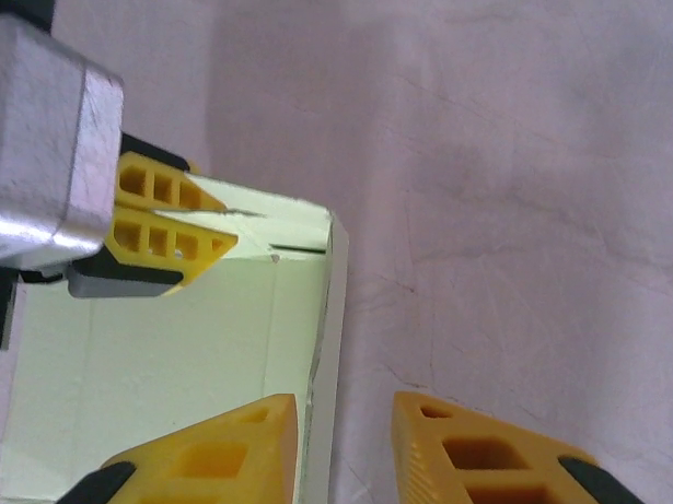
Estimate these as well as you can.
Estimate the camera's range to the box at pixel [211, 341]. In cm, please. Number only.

25

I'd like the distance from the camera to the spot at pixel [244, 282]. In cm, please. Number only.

25

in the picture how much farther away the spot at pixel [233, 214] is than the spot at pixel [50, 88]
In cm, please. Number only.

9

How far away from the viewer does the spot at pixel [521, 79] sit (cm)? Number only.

26

